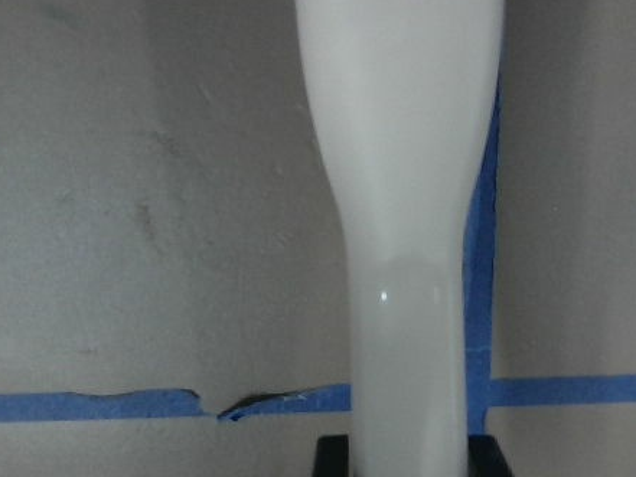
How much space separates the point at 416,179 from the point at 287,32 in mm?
71

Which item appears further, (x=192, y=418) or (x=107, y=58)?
(x=192, y=418)

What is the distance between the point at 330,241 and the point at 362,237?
0.065m

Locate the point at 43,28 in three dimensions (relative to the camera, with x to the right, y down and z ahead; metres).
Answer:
(-0.069, -0.053, 0.174)

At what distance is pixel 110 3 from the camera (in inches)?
6.73

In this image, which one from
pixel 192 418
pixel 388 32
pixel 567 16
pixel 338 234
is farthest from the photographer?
pixel 192 418

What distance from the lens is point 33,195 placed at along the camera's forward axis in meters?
0.188

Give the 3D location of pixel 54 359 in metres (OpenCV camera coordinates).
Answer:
(-0.079, 0.036, 0.205)

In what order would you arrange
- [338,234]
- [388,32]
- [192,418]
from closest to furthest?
1. [388,32]
2. [338,234]
3. [192,418]

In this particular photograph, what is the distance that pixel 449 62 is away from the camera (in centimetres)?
11.5

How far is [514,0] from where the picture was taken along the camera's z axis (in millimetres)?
167

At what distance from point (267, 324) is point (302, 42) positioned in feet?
0.323

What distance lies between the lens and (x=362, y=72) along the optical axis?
0.379ft

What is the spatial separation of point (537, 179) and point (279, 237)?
0.241ft

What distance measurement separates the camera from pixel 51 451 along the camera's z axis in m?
0.216

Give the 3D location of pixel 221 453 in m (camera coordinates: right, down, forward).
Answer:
(-0.030, 0.068, 0.214)

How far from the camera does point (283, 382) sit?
20.5 centimetres

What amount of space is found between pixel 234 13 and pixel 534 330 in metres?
0.123

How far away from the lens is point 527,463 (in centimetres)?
21.1

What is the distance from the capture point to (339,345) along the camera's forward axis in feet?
0.656

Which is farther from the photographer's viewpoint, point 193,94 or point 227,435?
point 227,435

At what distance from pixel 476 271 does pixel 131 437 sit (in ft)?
0.389

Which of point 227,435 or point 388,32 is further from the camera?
point 227,435
